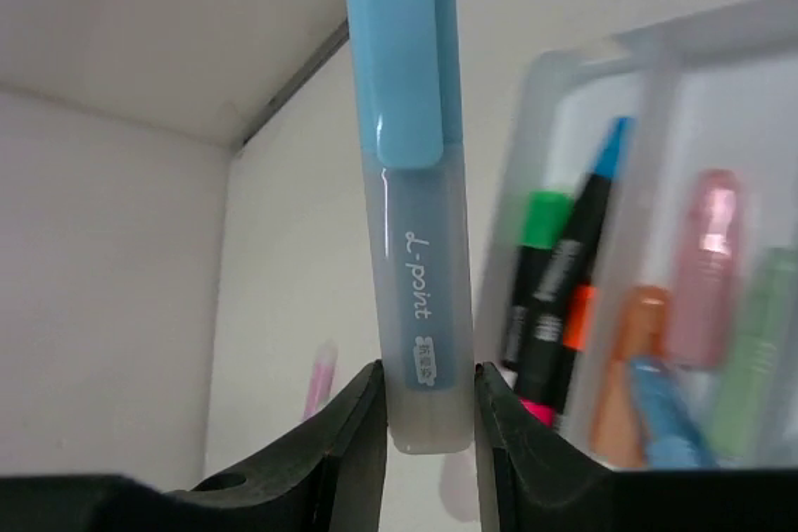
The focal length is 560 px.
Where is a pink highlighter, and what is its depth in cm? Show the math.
Location: (701, 304)
Endpoints: (692, 367), (722, 171)
Span in pixels = sqrt((722 - 692)**2 + (367 - 171)**2) = 198 px
True span ~ 8.7 cm
Distance from the camera = focal length * true span / span in pixels = 560 * 8.7 / 198 = 24.6 cm
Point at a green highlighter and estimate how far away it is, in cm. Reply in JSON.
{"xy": [733, 424], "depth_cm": 22.0}
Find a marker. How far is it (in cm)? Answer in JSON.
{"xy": [549, 207], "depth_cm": 30.7}
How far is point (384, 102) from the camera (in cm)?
12.3
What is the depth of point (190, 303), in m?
0.830
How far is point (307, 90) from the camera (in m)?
0.666
